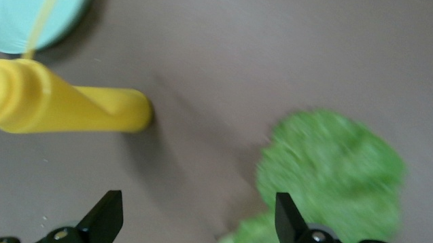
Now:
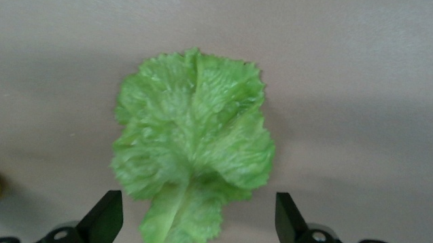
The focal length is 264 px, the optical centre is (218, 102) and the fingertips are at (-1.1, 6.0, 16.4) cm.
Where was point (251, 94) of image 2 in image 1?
[387, 182]
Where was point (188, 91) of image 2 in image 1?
[340, 150]
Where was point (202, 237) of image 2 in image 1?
out of view
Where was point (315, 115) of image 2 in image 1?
out of view
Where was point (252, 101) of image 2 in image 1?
[383, 188]
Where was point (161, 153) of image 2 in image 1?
[292, 178]
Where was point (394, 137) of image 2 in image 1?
out of view
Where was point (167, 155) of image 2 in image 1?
[296, 183]
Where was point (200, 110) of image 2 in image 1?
[347, 171]
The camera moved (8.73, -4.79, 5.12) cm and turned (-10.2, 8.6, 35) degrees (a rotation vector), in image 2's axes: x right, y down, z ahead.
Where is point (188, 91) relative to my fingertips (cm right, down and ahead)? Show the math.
Same point in image 1: (340, 150)
Lens distortion: small
Without the rotation = (340, 150) rotated by (10.2, -8.6, -35) degrees = (289, 41)
Shift in x = 289 − 188 = 101 px
Pixels from centre = 289 − 218 = 71 px
Depth = (focal length × move right − pixels from centre × move ahead) ÷ shift = (264 × 8.73 − 71 × 5.12) ÷ 101 = (2304.72 − 363.52) ÷ 101 = 1941.2 ÷ 101 = 19.2 cm
Right of the camera = (x − centre x) × depth ÷ focal length = (188 − 218) × 19.2 ÷ 264 = -2.2 cm
Down from the camera = (y − centre y) × depth ÷ focal length = (91 − 102) × 19.2 ÷ 264 = -0.8 cm
Offset = (right, down, depth) − fingertips = (-2.2, -0.8, 19.2) − (-1.1, 6.0, 16.4) = (-1.1, -6.8, 2.8) cm
Is that point where the fingertips would close? no
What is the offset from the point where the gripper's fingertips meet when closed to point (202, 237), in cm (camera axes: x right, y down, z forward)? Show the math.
Same point in image 1: out of view, so can't triangulate
Depth by eye ≈ 20.8 cm
Right of the camera ≈ -1.3 cm
Down from the camera ≈ 10.8 cm
Offset = (right, down, depth) − fingertips = (-1.3, 10.8, 20.8) − (-1.1, 6.0, 16.4) = (-0.2, 4.8, 4.4) cm
Is that point where the fingertips would close? no
